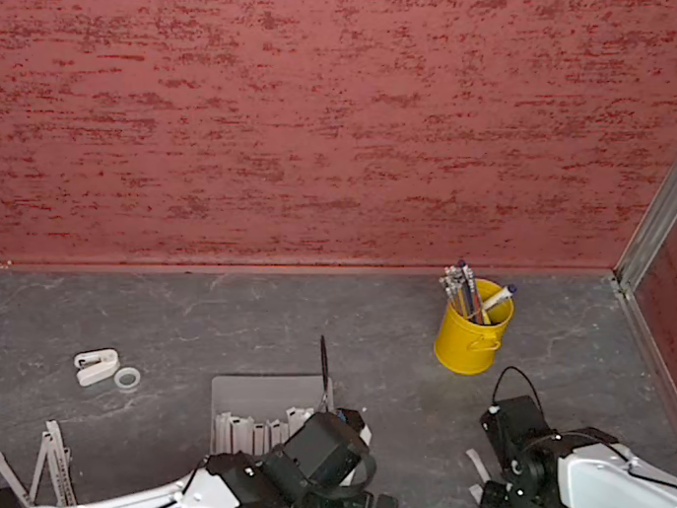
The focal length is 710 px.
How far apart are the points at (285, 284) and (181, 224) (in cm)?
20.3
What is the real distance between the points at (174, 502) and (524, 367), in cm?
73.4
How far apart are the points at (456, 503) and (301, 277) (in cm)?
46.6
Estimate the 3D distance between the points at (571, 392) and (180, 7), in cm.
78.4
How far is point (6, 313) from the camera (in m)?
1.175
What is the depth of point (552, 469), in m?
0.664
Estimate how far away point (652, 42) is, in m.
0.951
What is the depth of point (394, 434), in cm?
102.9
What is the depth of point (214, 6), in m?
0.905
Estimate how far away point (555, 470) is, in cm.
66.4
